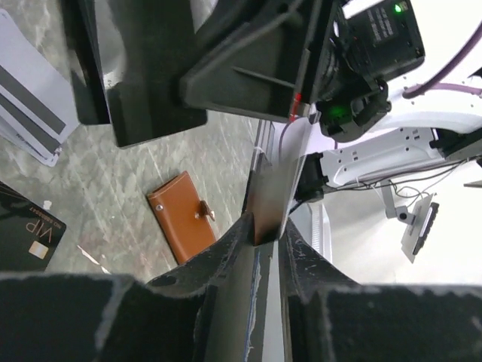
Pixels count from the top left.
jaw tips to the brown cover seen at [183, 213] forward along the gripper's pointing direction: 0.124 meters
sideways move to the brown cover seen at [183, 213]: left 0.104 meters
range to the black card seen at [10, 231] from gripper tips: 0.171 meters
